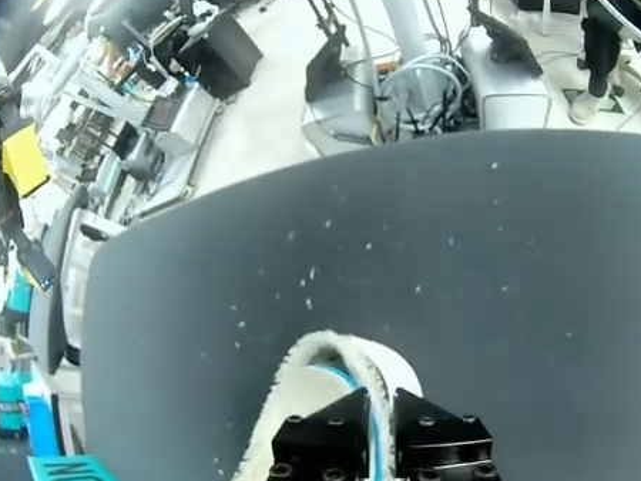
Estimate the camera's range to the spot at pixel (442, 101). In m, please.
0.865
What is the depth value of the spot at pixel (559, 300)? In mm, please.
129
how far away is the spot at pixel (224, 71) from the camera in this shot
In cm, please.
175.3
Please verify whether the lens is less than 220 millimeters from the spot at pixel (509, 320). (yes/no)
yes
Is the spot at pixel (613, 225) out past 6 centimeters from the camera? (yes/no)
yes
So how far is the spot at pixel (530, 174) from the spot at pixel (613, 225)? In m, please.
0.068
